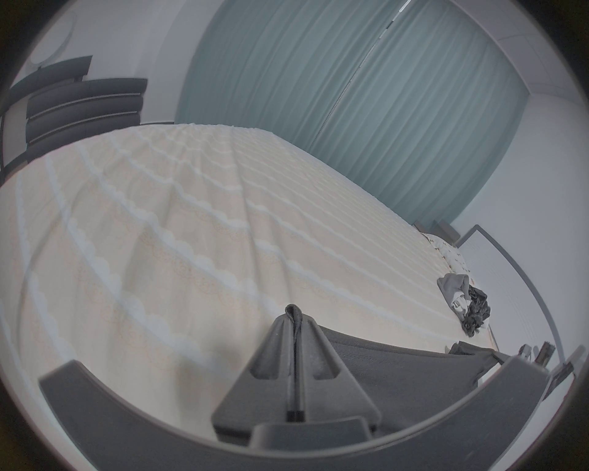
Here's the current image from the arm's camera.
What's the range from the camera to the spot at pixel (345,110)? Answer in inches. 42.9 inches
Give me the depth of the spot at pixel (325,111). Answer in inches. 44.8 inches
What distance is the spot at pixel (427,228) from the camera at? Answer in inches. 56.4 inches
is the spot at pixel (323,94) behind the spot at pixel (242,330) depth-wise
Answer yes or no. yes
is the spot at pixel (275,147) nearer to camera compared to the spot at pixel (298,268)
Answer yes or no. no
